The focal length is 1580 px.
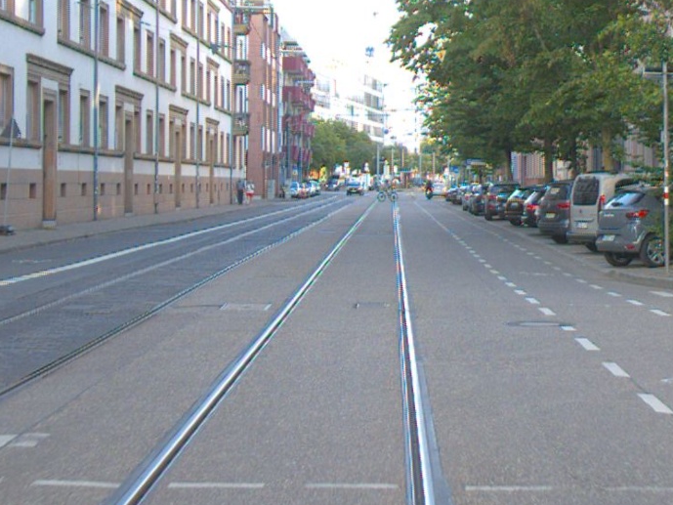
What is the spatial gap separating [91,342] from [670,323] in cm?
606

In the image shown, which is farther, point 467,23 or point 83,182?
point 83,182

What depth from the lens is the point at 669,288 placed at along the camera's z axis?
2357 cm

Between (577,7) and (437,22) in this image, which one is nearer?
(577,7)

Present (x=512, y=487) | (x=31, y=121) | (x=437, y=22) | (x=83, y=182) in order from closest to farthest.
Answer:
(x=512, y=487), (x=31, y=121), (x=83, y=182), (x=437, y=22)

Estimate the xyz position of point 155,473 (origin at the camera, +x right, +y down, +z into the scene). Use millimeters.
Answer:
(-960, 1122, 8562)

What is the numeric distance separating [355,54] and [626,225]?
20.0 meters

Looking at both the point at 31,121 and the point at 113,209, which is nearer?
the point at 31,121

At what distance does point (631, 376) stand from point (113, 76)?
4842cm

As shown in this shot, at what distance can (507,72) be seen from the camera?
172 feet

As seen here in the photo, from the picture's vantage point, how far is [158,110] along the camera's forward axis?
7000cm

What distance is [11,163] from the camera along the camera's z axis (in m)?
43.4

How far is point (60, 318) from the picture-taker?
714 inches

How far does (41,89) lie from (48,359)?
34.2 m

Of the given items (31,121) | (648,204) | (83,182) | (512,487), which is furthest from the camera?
(83,182)

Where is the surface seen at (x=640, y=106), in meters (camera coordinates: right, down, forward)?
(5.35, -2.44, 27.44)

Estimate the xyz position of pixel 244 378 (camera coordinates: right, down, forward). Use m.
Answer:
(-0.71, 0.93, 12.44)

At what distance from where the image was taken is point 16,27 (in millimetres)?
43847

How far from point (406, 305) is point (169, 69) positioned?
2151 inches

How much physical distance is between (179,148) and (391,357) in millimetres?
64635

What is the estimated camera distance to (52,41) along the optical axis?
159 feet

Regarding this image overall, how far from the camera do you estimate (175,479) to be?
835 cm

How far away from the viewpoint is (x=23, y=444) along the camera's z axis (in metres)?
9.23
